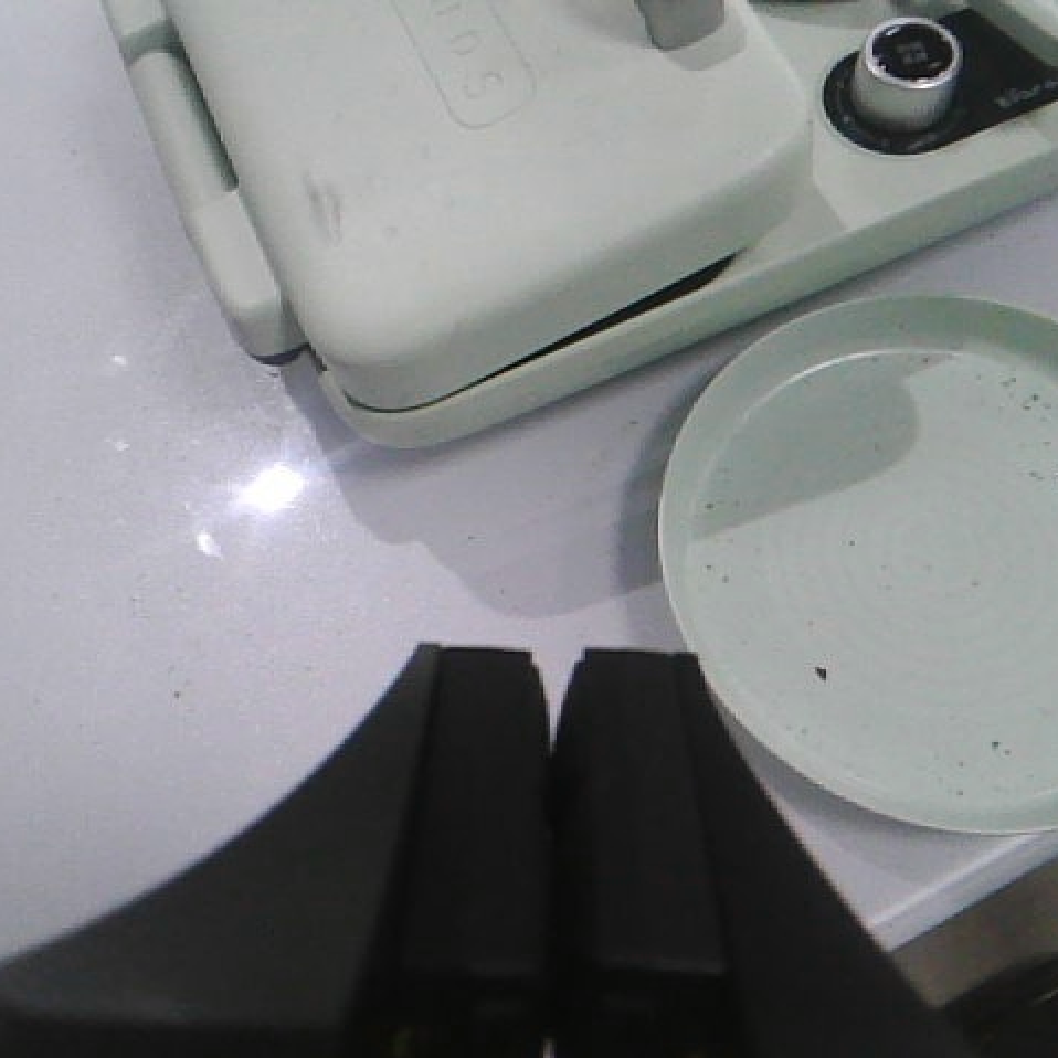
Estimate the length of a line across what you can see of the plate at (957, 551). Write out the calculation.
True size ≈ 18.1 cm
Edges: (958, 299), (958, 829)
Size in the image = 829 - 299 = 530 px
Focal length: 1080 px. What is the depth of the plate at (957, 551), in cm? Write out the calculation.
Distance = focal length × true size / size in the image = 1080 × 18.1 / 530 = 36.9 cm
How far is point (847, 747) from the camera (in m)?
0.337
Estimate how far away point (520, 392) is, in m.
0.348
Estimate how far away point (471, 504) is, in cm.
38.5
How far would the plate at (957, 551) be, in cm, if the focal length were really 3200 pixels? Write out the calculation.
Distance = focal length × true size / size in the image = 3200 × 18.1 / 530 = 109.3 cm
